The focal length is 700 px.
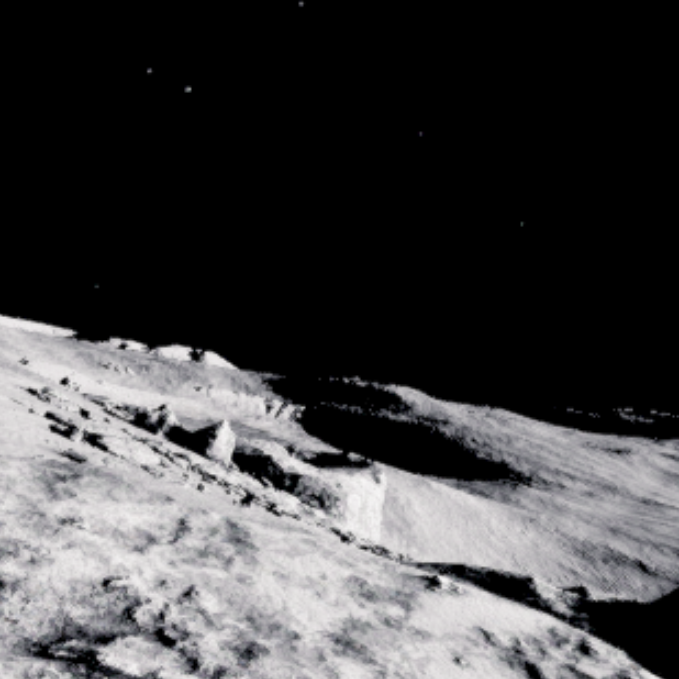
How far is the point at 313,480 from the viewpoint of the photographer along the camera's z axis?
2010 inches

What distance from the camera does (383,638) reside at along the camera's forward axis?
8117 millimetres

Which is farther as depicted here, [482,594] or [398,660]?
[482,594]

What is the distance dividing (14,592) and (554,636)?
7.21 meters

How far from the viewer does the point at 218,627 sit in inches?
280

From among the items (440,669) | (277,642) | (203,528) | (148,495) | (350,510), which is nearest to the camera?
(277,642)

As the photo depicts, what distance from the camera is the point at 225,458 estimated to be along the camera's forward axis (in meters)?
43.6

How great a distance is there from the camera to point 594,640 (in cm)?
1019

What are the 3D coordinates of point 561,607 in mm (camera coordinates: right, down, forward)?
(3840, 4692, 11756)

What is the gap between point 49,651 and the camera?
18.7 ft

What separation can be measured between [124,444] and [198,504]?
12970 millimetres

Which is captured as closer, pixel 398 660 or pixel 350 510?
pixel 398 660

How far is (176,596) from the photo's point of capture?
7532mm

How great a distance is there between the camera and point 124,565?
7.94 m

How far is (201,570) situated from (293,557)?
1916mm

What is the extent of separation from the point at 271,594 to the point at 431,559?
71.5 meters

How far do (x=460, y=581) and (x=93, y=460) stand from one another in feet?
33.0

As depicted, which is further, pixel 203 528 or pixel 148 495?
pixel 148 495

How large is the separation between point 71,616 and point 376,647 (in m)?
3.32

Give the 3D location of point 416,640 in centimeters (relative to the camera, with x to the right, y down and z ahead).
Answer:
(95, 370, 832)

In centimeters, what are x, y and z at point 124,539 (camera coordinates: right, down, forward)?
(-274, 262, 899)

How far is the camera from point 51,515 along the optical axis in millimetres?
8910

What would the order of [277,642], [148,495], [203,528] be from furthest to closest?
[148,495], [203,528], [277,642]
